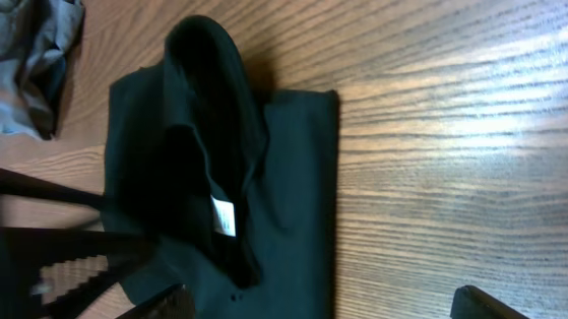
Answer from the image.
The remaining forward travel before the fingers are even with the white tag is 13.4 centimetres.
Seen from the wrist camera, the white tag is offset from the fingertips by 7.0 centimetres to the left.
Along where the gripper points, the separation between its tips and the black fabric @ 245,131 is 14.4 centimetres.
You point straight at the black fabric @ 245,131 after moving 5.3 centimetres to the left and 0.9 centimetres up.
